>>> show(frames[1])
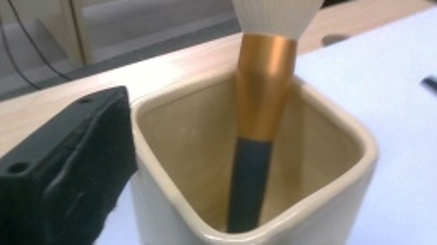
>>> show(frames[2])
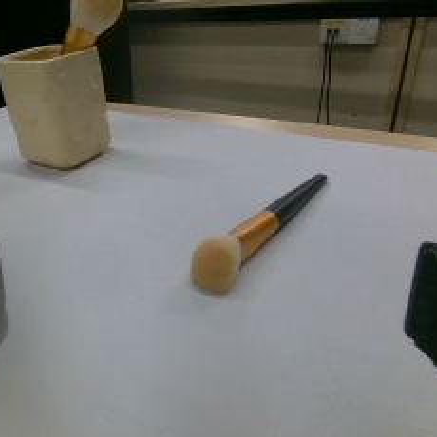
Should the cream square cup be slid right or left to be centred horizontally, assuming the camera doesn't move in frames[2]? right
